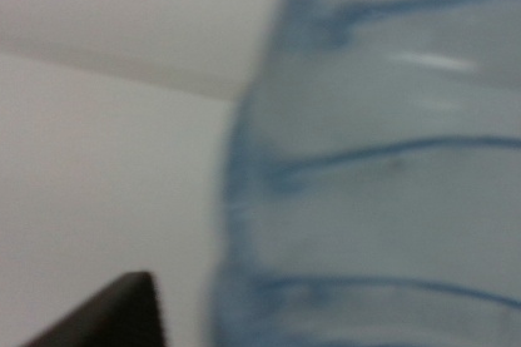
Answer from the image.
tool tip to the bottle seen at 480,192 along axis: 13 cm.
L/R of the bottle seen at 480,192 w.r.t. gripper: Right.
